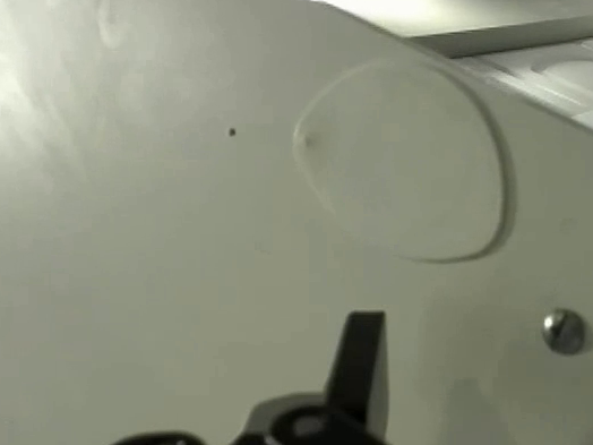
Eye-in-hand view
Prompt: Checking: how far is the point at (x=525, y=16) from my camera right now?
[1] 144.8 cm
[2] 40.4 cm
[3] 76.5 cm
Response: [1] 144.8 cm

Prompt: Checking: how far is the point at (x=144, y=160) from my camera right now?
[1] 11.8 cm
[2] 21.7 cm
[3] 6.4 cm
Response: [2] 21.7 cm

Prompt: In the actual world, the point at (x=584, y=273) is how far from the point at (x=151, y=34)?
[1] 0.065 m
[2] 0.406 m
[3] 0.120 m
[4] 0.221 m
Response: [3] 0.120 m

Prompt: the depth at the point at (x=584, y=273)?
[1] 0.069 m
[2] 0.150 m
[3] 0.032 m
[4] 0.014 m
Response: [2] 0.150 m

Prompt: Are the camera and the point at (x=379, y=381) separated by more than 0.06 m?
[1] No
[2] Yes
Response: [2] Yes

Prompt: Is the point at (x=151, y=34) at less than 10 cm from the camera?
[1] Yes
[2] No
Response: [2] No

